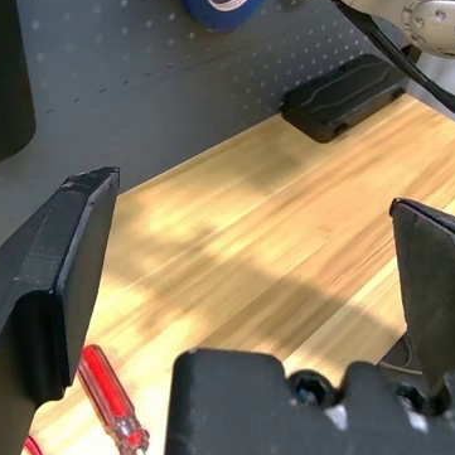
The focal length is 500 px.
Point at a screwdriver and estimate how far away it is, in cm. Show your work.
Location: (100, 382)
Edge pixels: (97, 412), (127, 396)
Apparent size = sqrt((127 - 97)^2 + (412 - 396)^2) = 34 px
Real size: about 2.4 cm
Distance from the camera = focal length * real size / apparent size = 500 * 2.4 / 34 = 35.3 cm
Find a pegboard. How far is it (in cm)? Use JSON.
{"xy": [136, 88], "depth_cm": 44.5}
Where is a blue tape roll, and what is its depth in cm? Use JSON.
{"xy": [218, 15], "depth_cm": 44.8}
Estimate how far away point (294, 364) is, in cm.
40.4
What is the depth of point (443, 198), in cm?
58.4
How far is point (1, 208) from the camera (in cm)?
41.2
